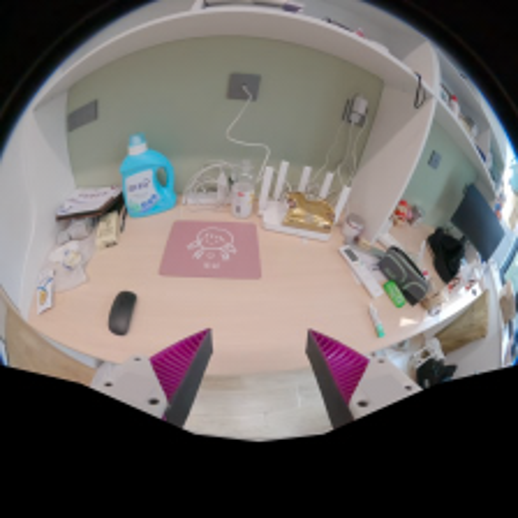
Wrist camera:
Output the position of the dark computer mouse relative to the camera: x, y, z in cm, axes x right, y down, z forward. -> (-29.4, 11.4, 35.5)
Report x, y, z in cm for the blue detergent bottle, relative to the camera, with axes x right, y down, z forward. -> (-32.6, -24.1, 49.9)
